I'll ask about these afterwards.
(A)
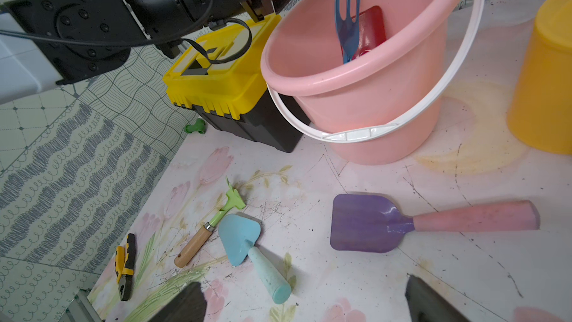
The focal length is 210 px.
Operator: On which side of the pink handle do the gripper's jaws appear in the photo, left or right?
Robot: Left
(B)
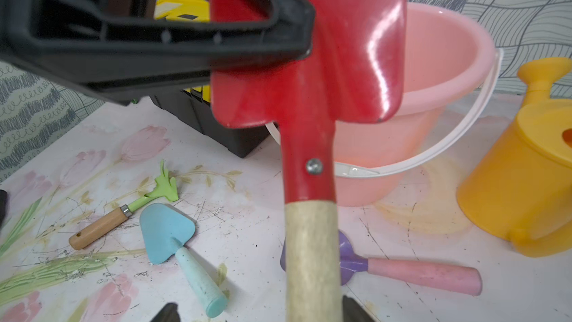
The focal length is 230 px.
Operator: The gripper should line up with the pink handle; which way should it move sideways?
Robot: Right
